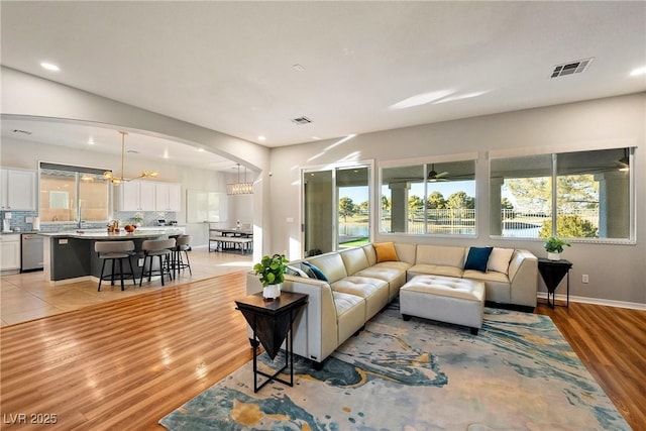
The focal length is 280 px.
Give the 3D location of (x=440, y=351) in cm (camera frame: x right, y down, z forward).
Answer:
(115, 134, 276)

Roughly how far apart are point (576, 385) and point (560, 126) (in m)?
3.80

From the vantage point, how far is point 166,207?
9484mm

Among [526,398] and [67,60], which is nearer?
[526,398]

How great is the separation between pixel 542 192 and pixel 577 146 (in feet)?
2.56

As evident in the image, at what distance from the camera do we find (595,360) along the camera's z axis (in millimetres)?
2588

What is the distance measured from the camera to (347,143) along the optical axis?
19.9 feet

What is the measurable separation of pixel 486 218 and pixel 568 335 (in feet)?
6.94

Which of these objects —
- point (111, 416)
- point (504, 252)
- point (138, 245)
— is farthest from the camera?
point (138, 245)

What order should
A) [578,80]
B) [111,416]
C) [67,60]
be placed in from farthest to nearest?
[578,80]
[67,60]
[111,416]

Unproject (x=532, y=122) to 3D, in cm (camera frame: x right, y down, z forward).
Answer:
(335, -148, 449)

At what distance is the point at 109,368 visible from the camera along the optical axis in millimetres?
2480

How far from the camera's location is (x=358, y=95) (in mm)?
3957

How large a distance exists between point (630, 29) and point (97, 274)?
27.3 ft

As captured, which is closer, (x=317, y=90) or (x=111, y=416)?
(x=111, y=416)

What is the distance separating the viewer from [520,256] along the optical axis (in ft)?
13.0

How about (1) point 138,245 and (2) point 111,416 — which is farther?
(1) point 138,245

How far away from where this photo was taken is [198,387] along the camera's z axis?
87.7 inches

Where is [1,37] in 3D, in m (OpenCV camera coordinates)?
(-2.98, -1.65, 2.60)

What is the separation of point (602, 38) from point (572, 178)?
2336 millimetres

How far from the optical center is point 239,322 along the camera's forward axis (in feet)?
11.6

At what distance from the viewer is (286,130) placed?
5.61 meters

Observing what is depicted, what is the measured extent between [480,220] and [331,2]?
4.14 m
